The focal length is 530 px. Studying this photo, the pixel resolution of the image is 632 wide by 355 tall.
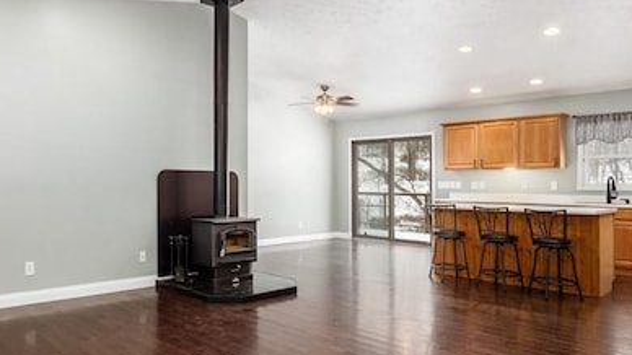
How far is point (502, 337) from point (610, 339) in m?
0.78

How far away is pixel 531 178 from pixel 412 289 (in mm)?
3806

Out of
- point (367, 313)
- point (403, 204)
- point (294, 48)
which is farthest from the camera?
point (403, 204)

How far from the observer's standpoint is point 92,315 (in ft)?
14.3

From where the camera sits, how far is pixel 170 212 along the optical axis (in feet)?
18.8

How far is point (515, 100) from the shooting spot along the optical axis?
8.80 meters

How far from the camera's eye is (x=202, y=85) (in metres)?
6.02

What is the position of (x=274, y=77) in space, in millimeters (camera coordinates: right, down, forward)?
(-680, -1572, 8364)

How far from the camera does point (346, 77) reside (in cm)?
777

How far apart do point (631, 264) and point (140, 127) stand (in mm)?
6131

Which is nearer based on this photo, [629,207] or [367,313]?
[367,313]

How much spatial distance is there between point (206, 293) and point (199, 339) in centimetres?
117

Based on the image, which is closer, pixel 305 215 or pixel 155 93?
pixel 155 93

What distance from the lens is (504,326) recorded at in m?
4.41

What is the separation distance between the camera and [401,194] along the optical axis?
10210 millimetres

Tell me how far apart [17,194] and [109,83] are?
1.46 meters

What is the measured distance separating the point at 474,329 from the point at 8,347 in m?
3.46

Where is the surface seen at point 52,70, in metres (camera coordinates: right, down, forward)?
(-2.56, -1.04, 4.89)

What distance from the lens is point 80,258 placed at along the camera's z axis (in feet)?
16.6

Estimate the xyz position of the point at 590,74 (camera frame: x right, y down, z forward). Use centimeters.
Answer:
(338, -129, 719)

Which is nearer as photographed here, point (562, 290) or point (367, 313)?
point (367, 313)

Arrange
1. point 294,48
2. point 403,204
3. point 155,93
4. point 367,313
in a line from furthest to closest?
point 403,204 → point 294,48 → point 155,93 → point 367,313

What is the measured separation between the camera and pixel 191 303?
191 inches
